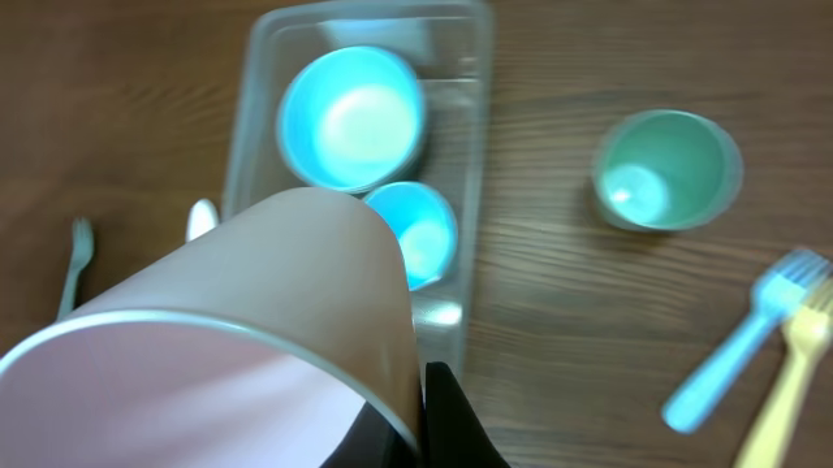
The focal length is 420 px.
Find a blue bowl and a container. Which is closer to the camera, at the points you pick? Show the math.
Blue bowl: pixel (352, 112), depth: about 38.5 cm
Container: pixel (435, 33), depth: about 32.7 cm
Depths: 32.7 < 38.5
Answer: container
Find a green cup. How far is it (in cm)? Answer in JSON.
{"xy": [669, 163], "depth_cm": 31.1}
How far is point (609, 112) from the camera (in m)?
0.355
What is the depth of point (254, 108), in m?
0.334
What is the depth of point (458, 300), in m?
0.364
